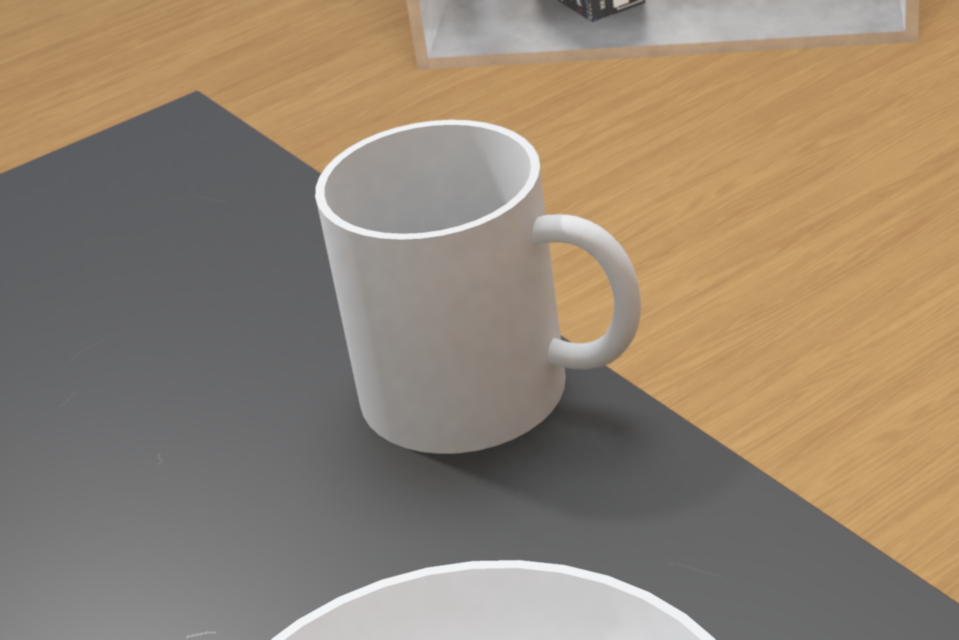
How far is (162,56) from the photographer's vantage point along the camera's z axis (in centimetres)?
256.2

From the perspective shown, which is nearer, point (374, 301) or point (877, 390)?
point (374, 301)

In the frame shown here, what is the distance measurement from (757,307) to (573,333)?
201 mm

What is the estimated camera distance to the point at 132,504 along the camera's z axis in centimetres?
64.7

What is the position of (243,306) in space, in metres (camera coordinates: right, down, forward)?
(-0.103, -0.006, 0.748)

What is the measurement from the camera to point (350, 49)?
250.0 cm

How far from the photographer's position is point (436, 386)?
630mm

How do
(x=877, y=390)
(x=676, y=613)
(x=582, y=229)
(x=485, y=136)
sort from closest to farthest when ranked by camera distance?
(x=676, y=613) → (x=582, y=229) → (x=485, y=136) → (x=877, y=390)

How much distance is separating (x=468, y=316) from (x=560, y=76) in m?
1.77

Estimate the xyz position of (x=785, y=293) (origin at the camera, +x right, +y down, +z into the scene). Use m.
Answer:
(0.335, -0.029, 1.874)

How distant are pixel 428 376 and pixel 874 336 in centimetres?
124.2

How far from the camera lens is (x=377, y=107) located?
2.34 metres

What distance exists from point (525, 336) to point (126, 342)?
19.9 centimetres

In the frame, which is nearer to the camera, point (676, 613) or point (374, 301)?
point (676, 613)

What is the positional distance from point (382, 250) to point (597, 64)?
1809 mm

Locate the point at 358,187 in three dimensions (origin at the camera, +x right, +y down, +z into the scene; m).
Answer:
(-0.046, -0.051, 0.656)

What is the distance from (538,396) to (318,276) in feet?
0.50

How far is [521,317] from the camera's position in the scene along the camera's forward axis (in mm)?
626

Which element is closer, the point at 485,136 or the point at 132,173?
the point at 485,136

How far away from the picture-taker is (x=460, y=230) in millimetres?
592

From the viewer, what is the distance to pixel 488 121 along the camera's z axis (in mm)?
2274

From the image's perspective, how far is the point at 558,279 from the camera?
195.2 centimetres

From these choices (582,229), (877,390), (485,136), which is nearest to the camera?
(582,229)
